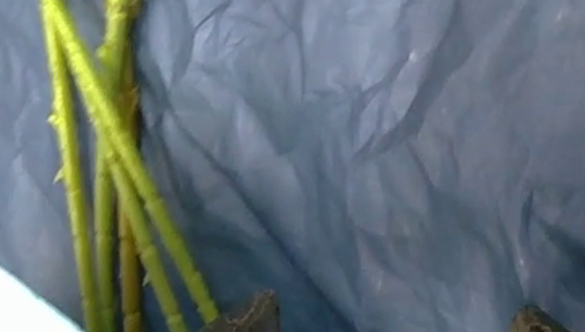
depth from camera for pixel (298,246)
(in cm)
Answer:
around 20.4 cm
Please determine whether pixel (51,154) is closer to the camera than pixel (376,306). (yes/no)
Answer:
no
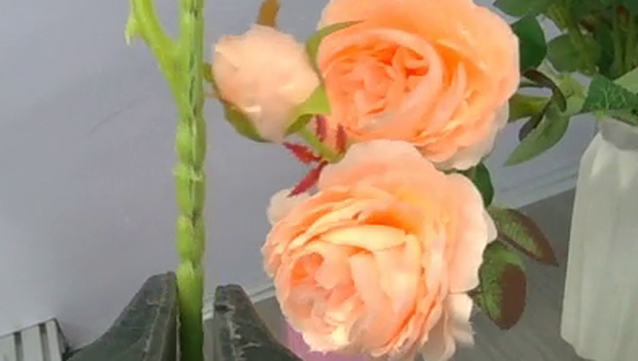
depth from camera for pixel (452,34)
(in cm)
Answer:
around 23.8 cm
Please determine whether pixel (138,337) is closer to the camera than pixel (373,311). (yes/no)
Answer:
yes
